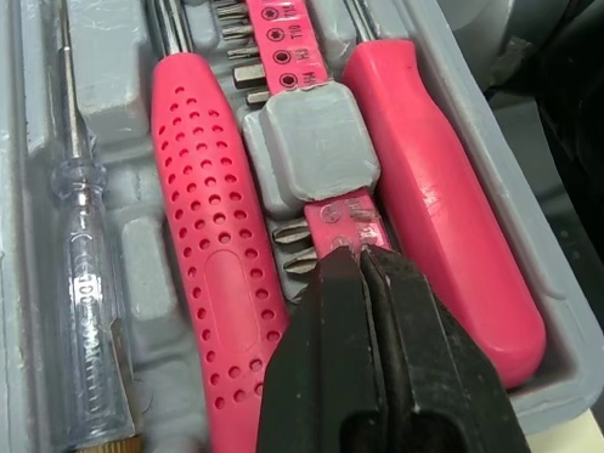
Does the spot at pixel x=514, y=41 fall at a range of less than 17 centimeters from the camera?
no
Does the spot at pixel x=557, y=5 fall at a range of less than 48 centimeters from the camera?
yes
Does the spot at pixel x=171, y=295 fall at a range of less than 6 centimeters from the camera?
no
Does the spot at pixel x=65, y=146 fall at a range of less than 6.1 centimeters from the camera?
no
